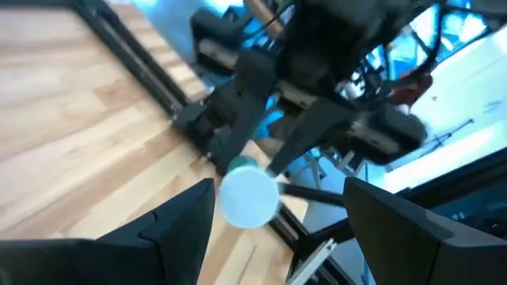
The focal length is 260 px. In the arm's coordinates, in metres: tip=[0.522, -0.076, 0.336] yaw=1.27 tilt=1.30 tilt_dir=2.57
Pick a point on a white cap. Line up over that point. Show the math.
White cap: at (249, 196)
Going straight down, the gripper lands at: (273, 193)
Gap right in the image ≈ -0.008 m
Gap up in the image ≈ -0.001 m
Image right, in the arm's axes = (cos(yaw), sin(yaw)) = (cos(1.27), sin(1.27)) = (0.296, 0.955)
Image up, in the arm's axes = (-sin(yaw), cos(yaw)) = (-0.955, 0.296)
Move = gap right · image right + gap up · image up = -0.008 · (0.296, 0.955) + (-0.001) · (-0.955, 0.296) = (-0.001, -0.008) m
Goal = tip + move = (0.522, -0.076) + (-0.001, -0.008) = (0.521, -0.084) m
Distance to move = √((-0.001)² + (-0.008)²) = 0.008 m
Lined up already (within 0.02 m)? 0.008 < 0.02, so yes
